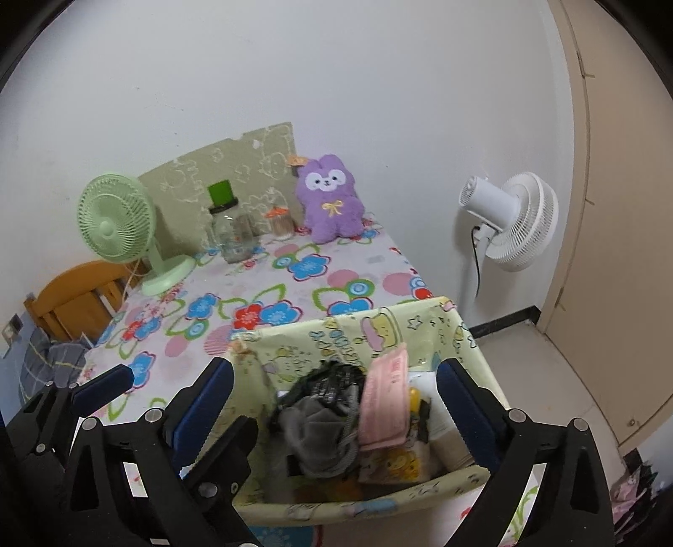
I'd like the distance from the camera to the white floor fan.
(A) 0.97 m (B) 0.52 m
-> B
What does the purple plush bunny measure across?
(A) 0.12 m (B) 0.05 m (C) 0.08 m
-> A
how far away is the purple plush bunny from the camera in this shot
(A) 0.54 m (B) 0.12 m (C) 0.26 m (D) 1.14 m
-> A
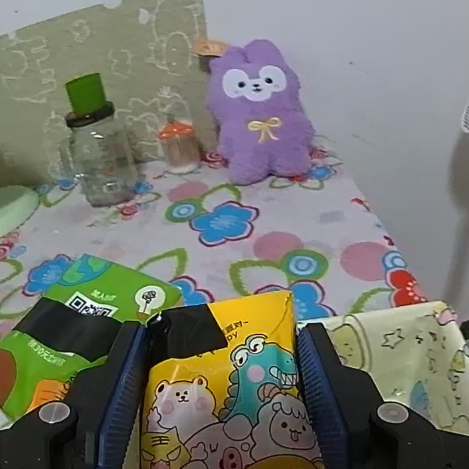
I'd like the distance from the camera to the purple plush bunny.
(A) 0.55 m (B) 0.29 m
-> A
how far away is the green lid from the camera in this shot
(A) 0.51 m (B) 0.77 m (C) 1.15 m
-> A
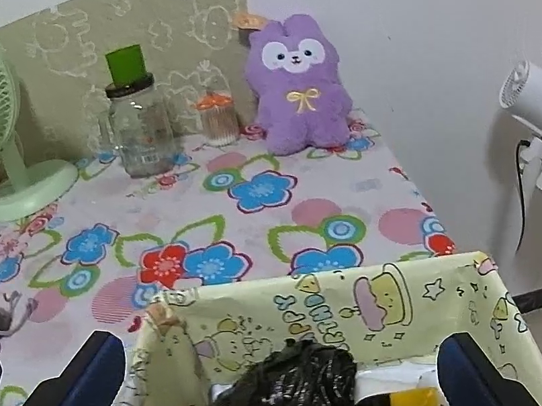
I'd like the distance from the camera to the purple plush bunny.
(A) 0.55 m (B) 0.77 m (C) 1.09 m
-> A
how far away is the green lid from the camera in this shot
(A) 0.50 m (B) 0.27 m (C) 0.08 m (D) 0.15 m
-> A
